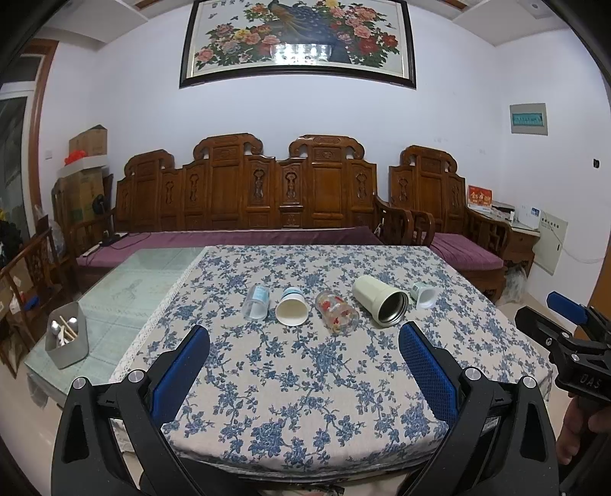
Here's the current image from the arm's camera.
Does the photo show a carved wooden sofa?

yes

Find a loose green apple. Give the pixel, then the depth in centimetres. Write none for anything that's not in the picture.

none

